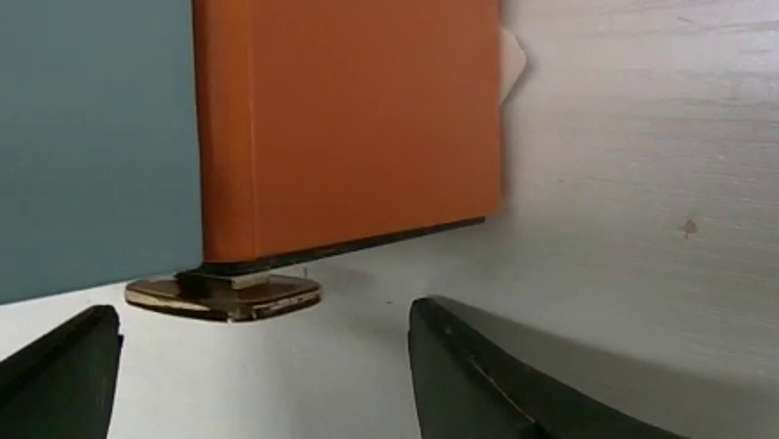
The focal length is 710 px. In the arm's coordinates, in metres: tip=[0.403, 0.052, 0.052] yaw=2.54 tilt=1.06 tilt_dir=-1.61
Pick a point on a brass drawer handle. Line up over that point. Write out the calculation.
Brass drawer handle: at (223, 297)
Going straight down, the gripper lands at: (340, 301)
Gap right in the picture ≈ 0.021 m (measured parallel to the ground, though from here the point appears left of the landing spot)
Gap up in the picture ≈ 0.010 m
Picture right, in the arm's axes = (cos(yaw), sin(yaw)) = (cos(2.54), sin(2.54)) = (-0.824, 0.566)
Picture up, in the arm's axes = (-sin(yaw), cos(yaw)) = (-0.566, -0.824)
Move = gap right * picture right + gap up * picture up = 0.021 * (-0.824, 0.566) + 0.010 * (-0.566, -0.824) = (-0.023, 0.004) m
Target = tip + move = (0.403, 0.052) + (-0.023, 0.004) = (0.380, 0.056) m
Distance to move = sqrt((-0.023)^2 + 0.004^2) = 0.023 m
Lined up before moving (within 0.02 m)? 0.023 >= 0.02, so no
